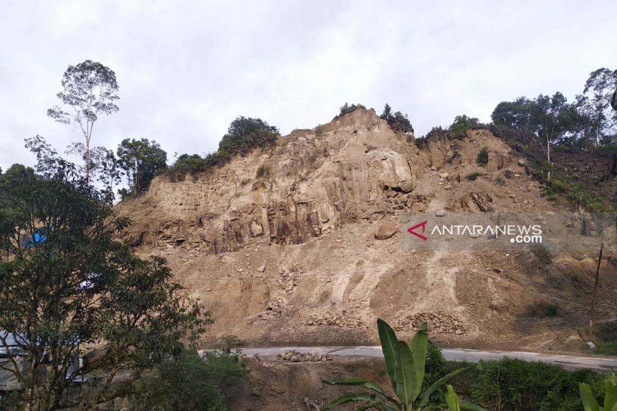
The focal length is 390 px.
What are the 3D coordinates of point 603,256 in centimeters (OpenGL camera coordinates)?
(1844, -317, -2434)

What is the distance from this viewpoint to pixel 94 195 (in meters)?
7.89

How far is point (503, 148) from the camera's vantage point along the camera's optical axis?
125ft

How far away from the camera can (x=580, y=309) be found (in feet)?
67.9

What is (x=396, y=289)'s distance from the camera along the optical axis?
2498cm

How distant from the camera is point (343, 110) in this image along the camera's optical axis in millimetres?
41625

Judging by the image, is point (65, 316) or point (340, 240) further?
point (340, 240)

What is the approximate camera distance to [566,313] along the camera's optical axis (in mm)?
20422

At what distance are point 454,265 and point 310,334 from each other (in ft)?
35.4

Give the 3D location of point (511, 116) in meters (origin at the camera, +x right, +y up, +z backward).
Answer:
(26.14, 11.47, -50.03)

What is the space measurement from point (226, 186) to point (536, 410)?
32.9 m

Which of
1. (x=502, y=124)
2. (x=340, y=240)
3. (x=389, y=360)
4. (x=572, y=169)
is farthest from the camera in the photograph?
(x=502, y=124)

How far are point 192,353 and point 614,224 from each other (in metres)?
28.4

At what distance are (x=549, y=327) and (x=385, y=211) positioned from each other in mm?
16194

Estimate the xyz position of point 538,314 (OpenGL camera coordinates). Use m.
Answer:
(12.31, -5.86, -20.88)

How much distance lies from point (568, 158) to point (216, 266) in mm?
37449

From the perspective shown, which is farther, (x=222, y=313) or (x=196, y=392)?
(x=222, y=313)

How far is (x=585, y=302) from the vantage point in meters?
21.2

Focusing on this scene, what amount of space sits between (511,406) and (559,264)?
644 inches

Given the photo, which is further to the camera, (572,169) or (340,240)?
(572,169)

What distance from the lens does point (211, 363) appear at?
1135 centimetres

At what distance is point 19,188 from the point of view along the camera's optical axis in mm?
7109

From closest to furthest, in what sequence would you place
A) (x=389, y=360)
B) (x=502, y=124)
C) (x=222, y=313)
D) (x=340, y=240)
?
(x=389, y=360) < (x=222, y=313) < (x=340, y=240) < (x=502, y=124)
